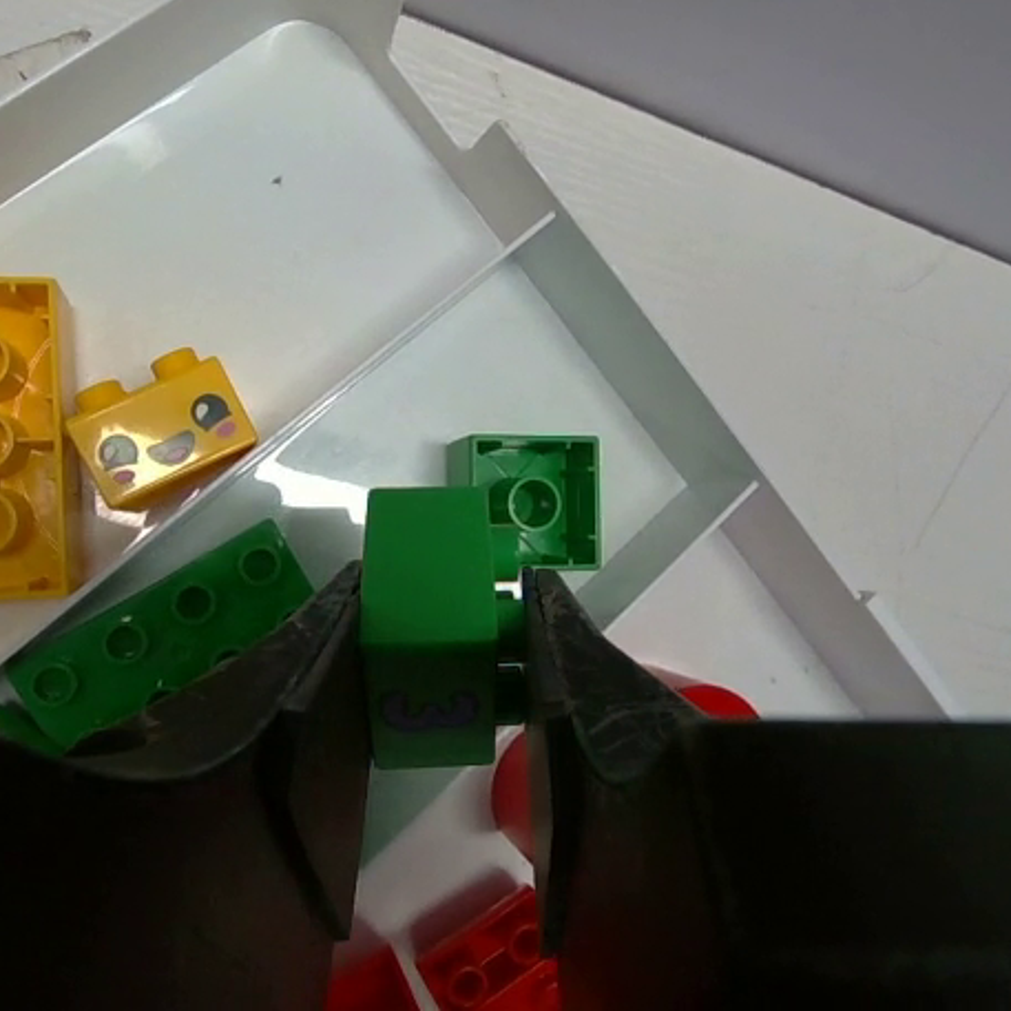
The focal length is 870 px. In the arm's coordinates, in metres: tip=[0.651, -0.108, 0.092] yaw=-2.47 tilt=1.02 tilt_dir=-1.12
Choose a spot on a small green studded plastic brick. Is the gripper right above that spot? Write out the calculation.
Small green studded plastic brick: pixel (158, 640)
Where the gripper would land: (452, 586)
Error right in the picture ≈ -0.048 m
Error up in the picture ≈ -0.013 m
Picture right, in the arm's axes = (cos(yaw), sin(yaw)) = (cos(-2.47), sin(-2.47)) = (-0.783, -0.622)
Picture up, in the arm's axes = (-sin(yaw), cos(yaw)) = (0.622, -0.783)
Move = error right × picture right + error up × picture up = -0.048 × (-0.783, -0.622) + (-0.013) × (0.622, -0.783) = (0.029, 0.040) m
Target = tip + move = (0.651, -0.108) + (0.029, 0.040) = (0.680, -0.068) m
Distance to move = √(0.029² + 0.040²) = 0.049 m
Lined up (within 0.02 m)? 0.049 ≥ 0.02, so no
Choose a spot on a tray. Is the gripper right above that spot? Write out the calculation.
Tray: pixel (231, 182)
Where the gripper would land: (452, 586)
Error right in the picture ≈ -0.037 m
Error up in the picture ≈ 0.095 m
Picture right, in the arm's axes = (cos(yaw), sin(yaw)) = (cos(-2.47), sin(-2.47)) = (-0.783, -0.622)
Picture up, in the arm's axes = (-sin(yaw), cos(yaw)) = (0.622, -0.783)
Move = error right × picture right + error up × picture up = -0.037 × (-0.783, -0.622) + 0.095 × (0.622, -0.783) = (0.088, -0.051) m
Target = tip + move = (0.651, -0.108) + (0.088, -0.051) = (0.739, -0.159) m
Distance to move = √(0.088² + (-0.051)²) = 0.102 m
Lined up (within 0.02 m)? 0.102 ≥ 0.02, so no
